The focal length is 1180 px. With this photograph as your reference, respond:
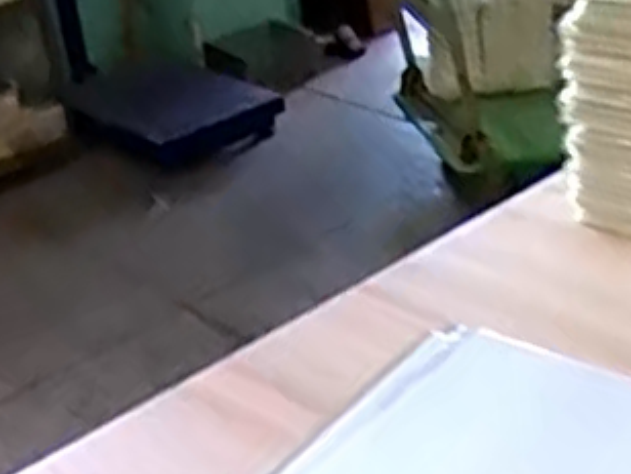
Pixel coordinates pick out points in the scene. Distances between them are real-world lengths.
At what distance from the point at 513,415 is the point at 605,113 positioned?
0.538 m

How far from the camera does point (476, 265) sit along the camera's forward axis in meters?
1.017

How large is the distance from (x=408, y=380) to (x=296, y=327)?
422 mm

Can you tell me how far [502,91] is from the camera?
2687 mm

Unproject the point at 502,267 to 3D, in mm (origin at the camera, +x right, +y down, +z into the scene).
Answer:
(164, 27, 1016)

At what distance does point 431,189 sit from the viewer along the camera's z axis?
2698mm

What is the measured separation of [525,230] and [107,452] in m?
0.413

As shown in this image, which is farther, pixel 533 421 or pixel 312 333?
pixel 312 333

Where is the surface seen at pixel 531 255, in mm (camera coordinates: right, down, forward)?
(190, 16, 1025)

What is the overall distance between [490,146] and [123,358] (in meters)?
0.966

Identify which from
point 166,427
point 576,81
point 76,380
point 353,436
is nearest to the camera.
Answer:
point 353,436

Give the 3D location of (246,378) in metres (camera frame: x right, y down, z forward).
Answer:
(-0.054, 0.113, 0.937)

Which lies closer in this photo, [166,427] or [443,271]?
[166,427]

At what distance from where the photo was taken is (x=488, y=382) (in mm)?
532

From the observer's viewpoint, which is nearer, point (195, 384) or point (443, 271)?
point (195, 384)

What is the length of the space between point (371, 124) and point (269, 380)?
1886mm

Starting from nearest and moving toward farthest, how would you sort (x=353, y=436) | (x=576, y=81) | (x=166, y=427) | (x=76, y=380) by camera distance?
(x=353, y=436) < (x=166, y=427) < (x=576, y=81) < (x=76, y=380)

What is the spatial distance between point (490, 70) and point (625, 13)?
176.9 cm

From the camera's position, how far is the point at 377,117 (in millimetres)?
2811

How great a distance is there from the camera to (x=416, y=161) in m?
2.764

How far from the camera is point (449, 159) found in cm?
273.2

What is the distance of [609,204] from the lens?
3.423ft

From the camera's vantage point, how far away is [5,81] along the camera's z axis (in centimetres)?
288.1
